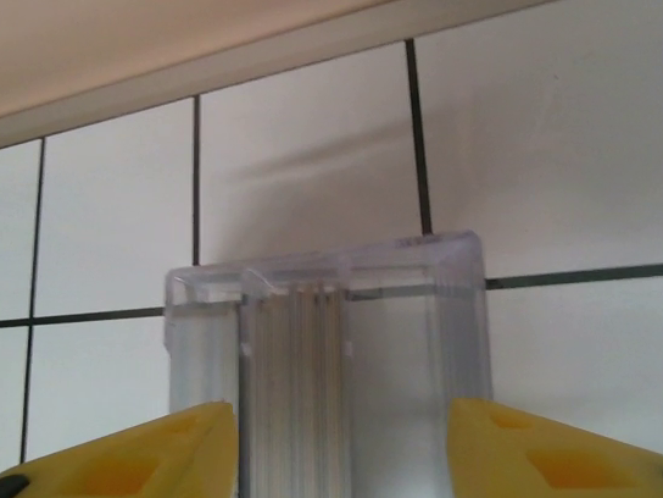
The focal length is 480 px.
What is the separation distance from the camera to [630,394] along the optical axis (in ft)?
0.470

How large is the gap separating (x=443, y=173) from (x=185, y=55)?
0.437ft

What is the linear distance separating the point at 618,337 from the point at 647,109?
0.240 feet

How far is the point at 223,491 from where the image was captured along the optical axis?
0.087 metres

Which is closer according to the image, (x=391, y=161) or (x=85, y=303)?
(x=391, y=161)

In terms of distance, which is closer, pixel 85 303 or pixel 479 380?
pixel 479 380

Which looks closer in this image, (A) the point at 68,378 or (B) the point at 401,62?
(B) the point at 401,62

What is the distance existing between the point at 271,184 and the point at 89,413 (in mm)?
133

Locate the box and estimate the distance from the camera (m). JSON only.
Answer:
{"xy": [429, 352], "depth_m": 0.166}

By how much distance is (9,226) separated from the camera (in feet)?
0.835

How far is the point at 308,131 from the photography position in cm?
19.6

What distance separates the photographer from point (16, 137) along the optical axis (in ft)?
0.862

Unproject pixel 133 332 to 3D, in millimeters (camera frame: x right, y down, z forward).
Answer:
(-88, 37, 214)

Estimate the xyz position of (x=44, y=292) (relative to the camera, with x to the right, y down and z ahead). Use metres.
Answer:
(-0.143, 0.021, 0.238)

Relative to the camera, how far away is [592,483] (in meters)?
0.068

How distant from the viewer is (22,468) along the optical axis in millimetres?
67

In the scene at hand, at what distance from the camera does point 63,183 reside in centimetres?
24.4

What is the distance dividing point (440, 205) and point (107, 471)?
0.439 feet

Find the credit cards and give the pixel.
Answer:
(300,413)
